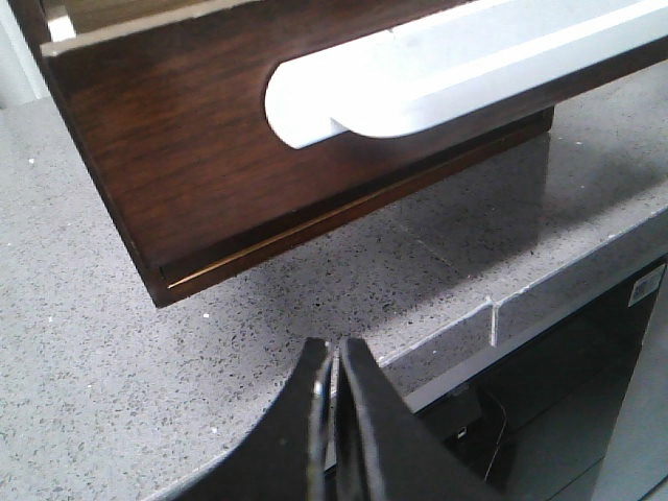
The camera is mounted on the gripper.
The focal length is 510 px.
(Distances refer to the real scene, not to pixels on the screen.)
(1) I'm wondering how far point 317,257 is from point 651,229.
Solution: approximately 224 mm
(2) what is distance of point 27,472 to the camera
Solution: approximately 261 mm
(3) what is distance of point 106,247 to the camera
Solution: approximately 411 mm
